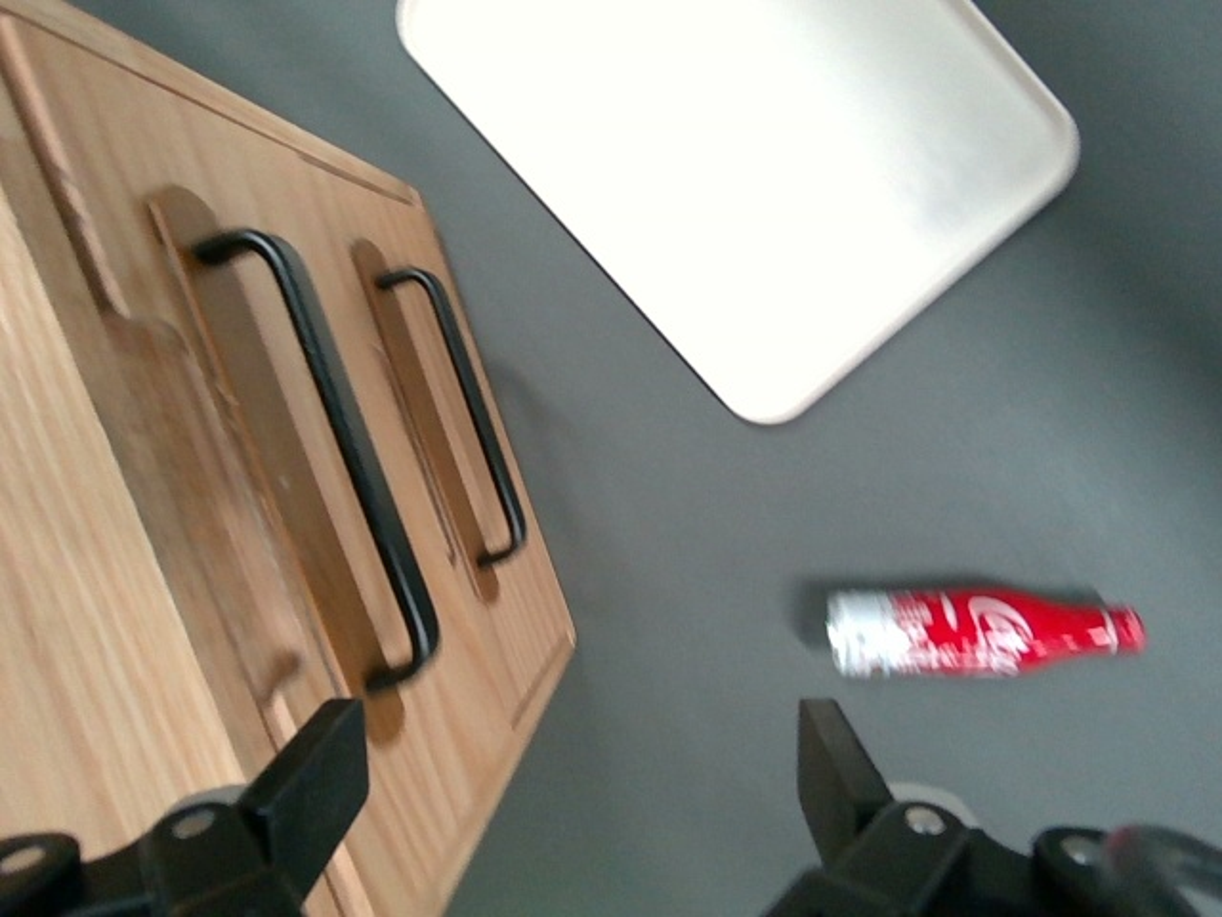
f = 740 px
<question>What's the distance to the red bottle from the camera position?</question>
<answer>46.3 cm</answer>
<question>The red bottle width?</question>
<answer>5.7 cm</answer>
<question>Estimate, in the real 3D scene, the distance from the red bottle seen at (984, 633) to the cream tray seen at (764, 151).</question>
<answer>33.9 cm</answer>
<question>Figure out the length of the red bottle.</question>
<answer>19.6 cm</answer>
